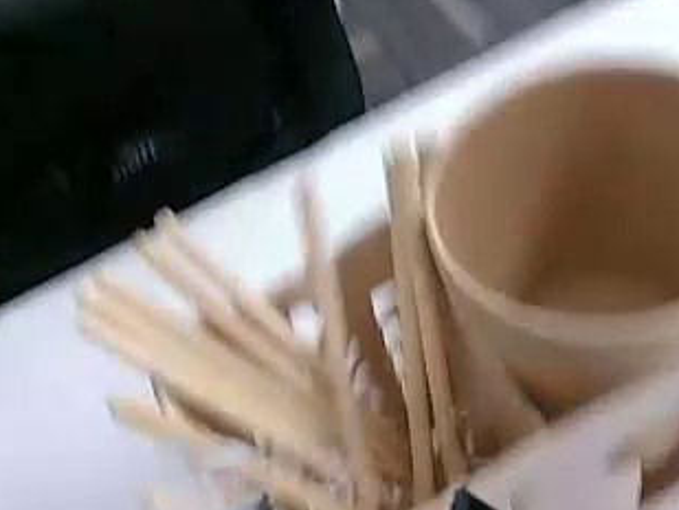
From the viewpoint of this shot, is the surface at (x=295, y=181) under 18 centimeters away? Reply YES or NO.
NO
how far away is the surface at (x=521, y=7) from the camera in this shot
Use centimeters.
Maybe 145.3 centimeters.
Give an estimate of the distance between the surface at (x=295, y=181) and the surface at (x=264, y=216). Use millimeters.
About 21 millimeters, straight-line.
